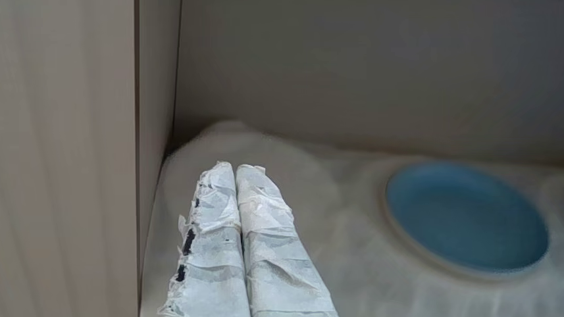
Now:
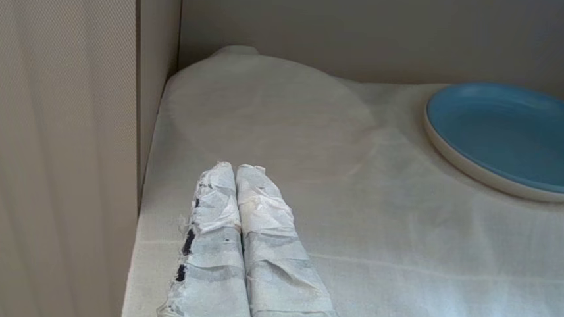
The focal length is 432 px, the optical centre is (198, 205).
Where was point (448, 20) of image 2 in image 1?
[410, 101]
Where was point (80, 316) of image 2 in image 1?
out of view
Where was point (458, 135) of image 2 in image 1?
[411, 214]
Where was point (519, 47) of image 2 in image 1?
[473, 123]
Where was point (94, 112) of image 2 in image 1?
[106, 232]
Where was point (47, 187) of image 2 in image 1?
[66, 277]
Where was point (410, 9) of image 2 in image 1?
[377, 91]
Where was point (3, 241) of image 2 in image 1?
[27, 313]
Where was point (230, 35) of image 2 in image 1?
[220, 108]
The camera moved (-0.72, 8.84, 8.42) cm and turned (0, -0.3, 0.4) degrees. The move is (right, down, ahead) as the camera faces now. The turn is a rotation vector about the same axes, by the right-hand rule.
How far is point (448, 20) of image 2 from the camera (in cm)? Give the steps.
Same point in image 1: (410, 101)
Lens distortion: small
With the camera's turn undone = (410, 101) rotated by (0, 0.3, -0.4) degrees = (412, 99)
Disparity in y = 99 - 20 = 79 px
Pixels from centre = 99 - 205 = -106 px
Depth = (focal length * move down - pixels from centre * move ahead) / disparity = (432 * 8.84 - (-106) * 8.42) / 79 = (3818.88 - (-892.52)) / 79 = 4711.4 / 79 = 59.6 cm
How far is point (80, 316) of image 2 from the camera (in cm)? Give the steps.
Same point in image 1: out of view, so can't triangulate
Depth ~ 47.7 cm
